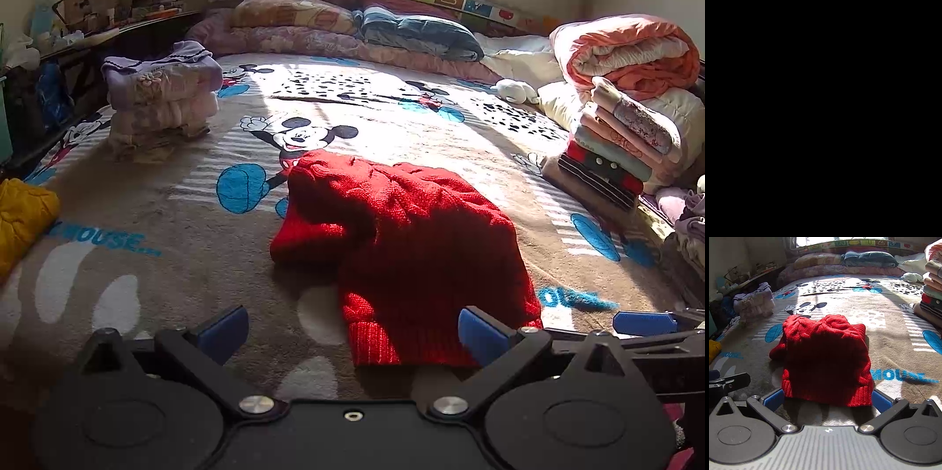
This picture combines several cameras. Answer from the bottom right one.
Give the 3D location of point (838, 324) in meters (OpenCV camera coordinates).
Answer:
(0.034, -0.074, 0.335)

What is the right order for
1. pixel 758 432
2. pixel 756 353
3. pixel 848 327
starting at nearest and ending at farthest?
pixel 758 432 < pixel 848 327 < pixel 756 353

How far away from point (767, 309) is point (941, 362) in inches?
30.87

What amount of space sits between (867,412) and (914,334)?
1.016 feet

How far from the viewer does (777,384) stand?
1.062 feet

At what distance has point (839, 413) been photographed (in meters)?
0.249

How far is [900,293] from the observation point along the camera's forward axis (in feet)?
2.115

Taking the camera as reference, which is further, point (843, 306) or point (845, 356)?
point (843, 306)

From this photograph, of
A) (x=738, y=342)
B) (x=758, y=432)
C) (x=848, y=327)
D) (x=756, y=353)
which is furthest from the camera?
(x=738, y=342)

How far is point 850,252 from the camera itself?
3.741 feet

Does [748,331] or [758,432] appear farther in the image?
[748,331]

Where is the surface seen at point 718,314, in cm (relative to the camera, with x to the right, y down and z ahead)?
(-110.8, -41.5, 100.2)

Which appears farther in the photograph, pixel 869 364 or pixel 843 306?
pixel 843 306

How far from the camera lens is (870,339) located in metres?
0.385

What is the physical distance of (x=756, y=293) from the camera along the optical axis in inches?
22.66

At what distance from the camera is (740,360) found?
0.424 meters

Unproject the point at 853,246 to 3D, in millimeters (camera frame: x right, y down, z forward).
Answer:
(344, -1354, 1257)

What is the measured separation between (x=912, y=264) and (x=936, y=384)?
127.9 centimetres

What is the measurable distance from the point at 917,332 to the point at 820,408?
39.1 cm

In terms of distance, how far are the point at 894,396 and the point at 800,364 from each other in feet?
0.742

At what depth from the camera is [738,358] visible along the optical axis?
1.415ft

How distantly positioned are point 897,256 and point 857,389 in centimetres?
169.2

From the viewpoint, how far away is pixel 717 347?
48.2 centimetres
